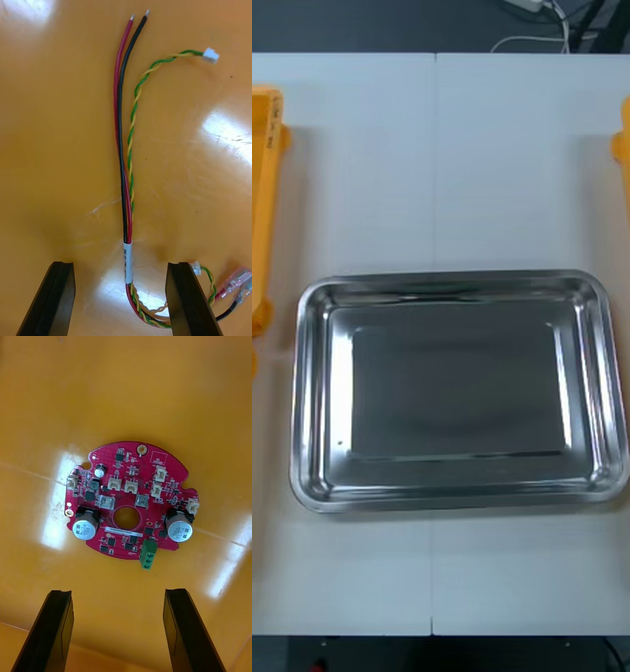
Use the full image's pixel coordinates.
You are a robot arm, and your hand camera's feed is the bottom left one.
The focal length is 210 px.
1. What would you say the width of the round red circuit board near 129,504 is, in m? Round it.
about 0.09 m
